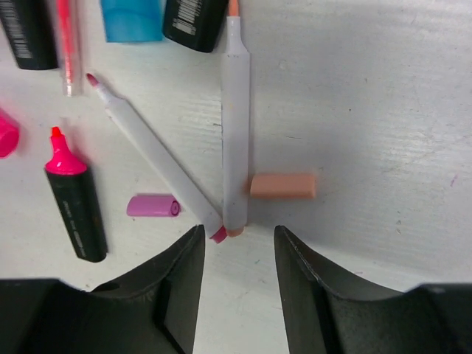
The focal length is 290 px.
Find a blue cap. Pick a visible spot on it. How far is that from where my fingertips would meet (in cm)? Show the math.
Where the fingertips would meet: pixel (239, 216), depth ≈ 14.9 cm
Blue cap: pixel (131, 21), depth ≈ 12.3 cm
Ahead = object depth − fingertip depth = 12.3 − 14.9 = -2.6 cm
Right of the fingertips ≈ -4.6 cm
Down from the fingertips ≈ -8.6 cm
Total distance = √(ahead² + right² + down²) = √((-2.6)² + (-4.6)² + (-8.6)²) = 10.1 cm
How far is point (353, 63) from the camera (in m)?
0.114
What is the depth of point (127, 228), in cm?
19.6
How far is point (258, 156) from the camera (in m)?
0.144
